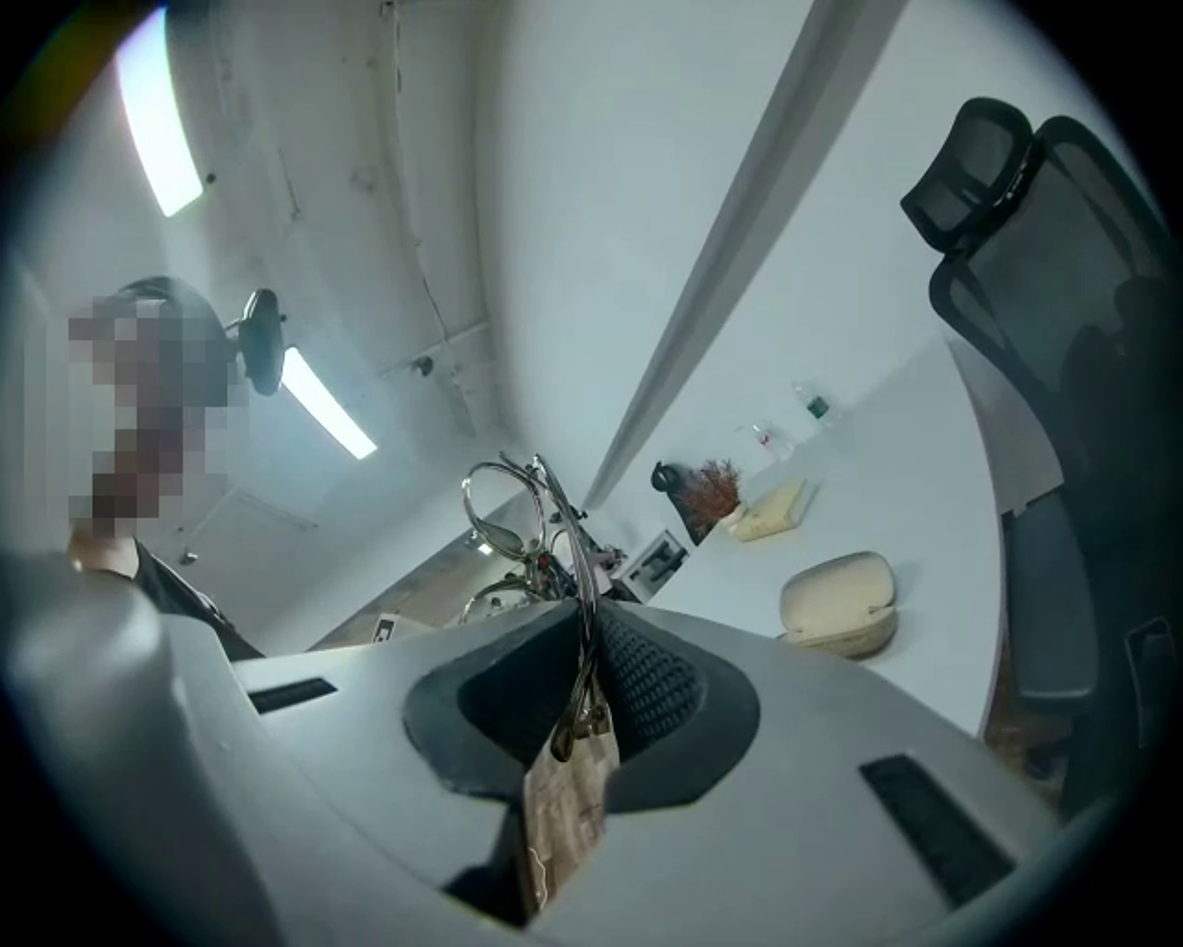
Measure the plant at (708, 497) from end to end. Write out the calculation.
Physical size ≈ 20.2 cm
Endpoints: (691, 514), (737, 469)
Size in the image = √((737 − 691)² + (514 − 469)²) = 64 px
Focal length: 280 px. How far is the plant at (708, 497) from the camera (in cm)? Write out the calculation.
Distance from the camera = focal length × physical size / size in the image = 280 × 20.2 / 64 = 88.4 cm
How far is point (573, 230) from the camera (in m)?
1.049
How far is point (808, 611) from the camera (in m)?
0.304
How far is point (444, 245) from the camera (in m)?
1.454
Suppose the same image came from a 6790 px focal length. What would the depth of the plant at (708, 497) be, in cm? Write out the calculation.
Distance from the camera = focal length × physical size / size in the image = 6790 × 20.2 / 64 = 2143.1 cm
